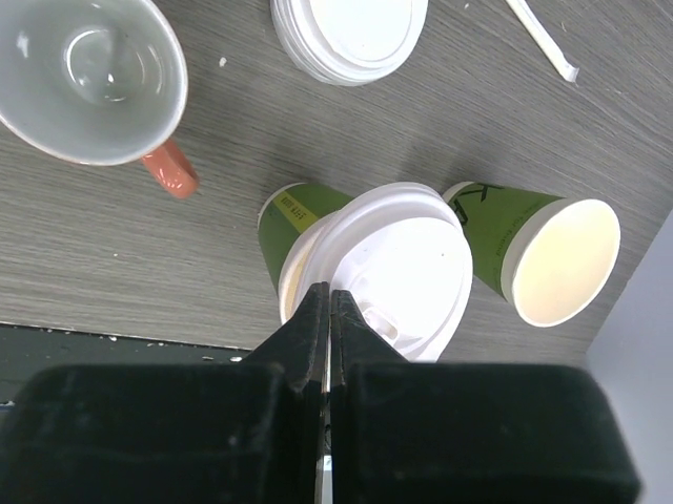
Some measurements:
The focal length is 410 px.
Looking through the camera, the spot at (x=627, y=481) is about 2.9 cm away.
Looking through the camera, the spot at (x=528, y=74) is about 32.4 cm away.
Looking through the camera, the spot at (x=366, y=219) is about 15.0 cm away.
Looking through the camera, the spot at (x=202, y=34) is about 22.9 cm away.
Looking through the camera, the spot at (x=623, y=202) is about 43.4 cm away.
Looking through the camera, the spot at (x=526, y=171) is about 36.3 cm away.
